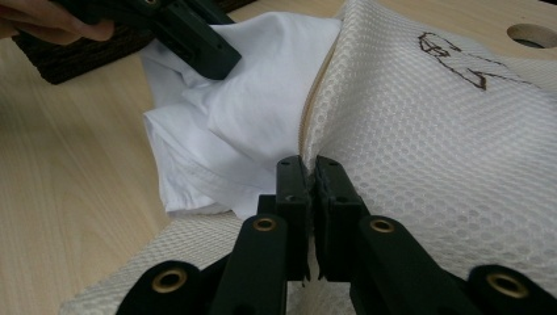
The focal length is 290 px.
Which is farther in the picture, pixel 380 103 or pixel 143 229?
pixel 143 229

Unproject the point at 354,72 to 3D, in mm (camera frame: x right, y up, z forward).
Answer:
(37, 41, 139)

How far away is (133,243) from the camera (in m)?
0.190

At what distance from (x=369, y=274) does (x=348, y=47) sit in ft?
0.349

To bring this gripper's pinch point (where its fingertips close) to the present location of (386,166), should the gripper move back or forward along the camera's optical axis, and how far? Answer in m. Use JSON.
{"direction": "forward", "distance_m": 0.034}

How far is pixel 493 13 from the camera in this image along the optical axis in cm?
33.5

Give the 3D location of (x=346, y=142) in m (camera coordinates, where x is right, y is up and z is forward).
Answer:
(0.034, 0.008, 0.145)

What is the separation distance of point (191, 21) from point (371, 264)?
0.393 feet

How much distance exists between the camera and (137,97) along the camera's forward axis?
28.2cm

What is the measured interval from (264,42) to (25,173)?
229mm

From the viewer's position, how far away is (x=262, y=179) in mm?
163

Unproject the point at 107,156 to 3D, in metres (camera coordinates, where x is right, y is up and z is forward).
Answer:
(-0.143, 0.000, 0.238)

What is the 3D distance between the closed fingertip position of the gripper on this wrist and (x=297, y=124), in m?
0.026

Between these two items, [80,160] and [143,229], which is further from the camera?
[80,160]

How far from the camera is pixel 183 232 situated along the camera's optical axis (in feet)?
0.573

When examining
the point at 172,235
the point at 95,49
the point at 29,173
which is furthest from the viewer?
the point at 95,49

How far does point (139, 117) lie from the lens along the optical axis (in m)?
0.265

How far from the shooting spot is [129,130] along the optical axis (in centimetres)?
25.5

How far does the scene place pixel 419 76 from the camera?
16.9cm

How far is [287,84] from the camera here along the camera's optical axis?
0.437ft

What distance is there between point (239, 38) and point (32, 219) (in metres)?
0.199

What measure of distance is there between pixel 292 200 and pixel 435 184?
96 millimetres

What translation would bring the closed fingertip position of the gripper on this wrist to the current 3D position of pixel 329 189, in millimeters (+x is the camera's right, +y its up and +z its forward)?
(6, -3, -31)

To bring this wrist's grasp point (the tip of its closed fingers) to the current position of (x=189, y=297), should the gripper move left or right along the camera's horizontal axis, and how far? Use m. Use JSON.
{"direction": "left", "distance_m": 0.025}

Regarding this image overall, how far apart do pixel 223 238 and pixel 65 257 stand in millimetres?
112

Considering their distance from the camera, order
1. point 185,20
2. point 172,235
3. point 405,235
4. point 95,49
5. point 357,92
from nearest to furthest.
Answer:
point 405,235 < point 185,20 < point 357,92 < point 172,235 < point 95,49

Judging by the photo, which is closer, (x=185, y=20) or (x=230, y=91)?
(x=185, y=20)
